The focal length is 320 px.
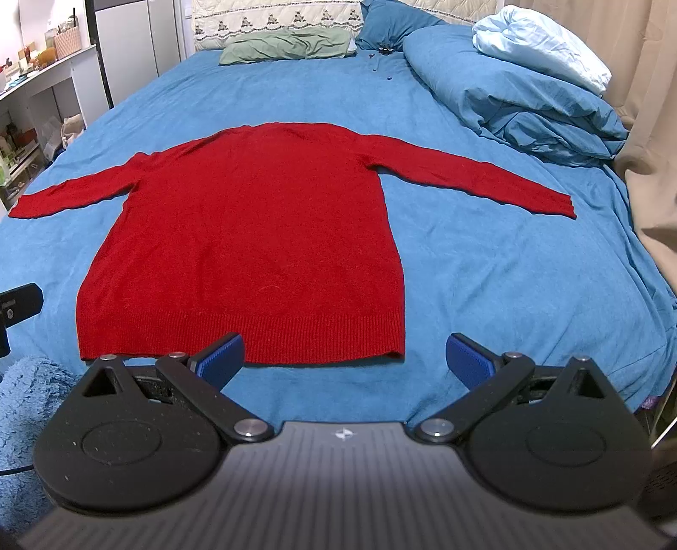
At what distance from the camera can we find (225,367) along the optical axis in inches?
4.15

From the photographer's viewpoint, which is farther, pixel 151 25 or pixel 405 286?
pixel 151 25

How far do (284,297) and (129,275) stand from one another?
170 mm

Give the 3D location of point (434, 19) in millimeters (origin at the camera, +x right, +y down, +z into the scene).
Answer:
(492, -1304, 1176)

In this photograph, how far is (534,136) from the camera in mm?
580

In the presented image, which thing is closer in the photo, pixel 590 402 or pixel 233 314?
pixel 590 402

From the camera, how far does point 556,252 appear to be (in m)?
0.316

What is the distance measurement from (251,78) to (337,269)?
0.981m

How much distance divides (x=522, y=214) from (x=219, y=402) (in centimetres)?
41.9

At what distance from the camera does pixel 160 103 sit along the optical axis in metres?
0.806

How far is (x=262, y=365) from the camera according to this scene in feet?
0.746

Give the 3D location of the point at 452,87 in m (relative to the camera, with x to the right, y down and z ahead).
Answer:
(0.283, -0.466, 0.654)

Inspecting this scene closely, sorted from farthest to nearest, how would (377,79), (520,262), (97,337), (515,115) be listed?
(377,79)
(515,115)
(520,262)
(97,337)

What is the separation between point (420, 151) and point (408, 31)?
1.205 metres

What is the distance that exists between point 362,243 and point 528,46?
0.669 metres

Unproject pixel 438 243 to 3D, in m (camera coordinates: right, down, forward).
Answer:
(0.105, -0.033, 0.321)

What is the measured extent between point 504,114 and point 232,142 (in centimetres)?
58.8

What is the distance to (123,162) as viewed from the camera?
564mm

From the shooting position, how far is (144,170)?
0.425 meters

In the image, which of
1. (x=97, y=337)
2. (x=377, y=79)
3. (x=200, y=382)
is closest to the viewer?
(x=200, y=382)

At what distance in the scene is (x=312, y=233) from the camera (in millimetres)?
322

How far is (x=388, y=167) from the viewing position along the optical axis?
42.4 centimetres

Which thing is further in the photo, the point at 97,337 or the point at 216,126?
the point at 216,126
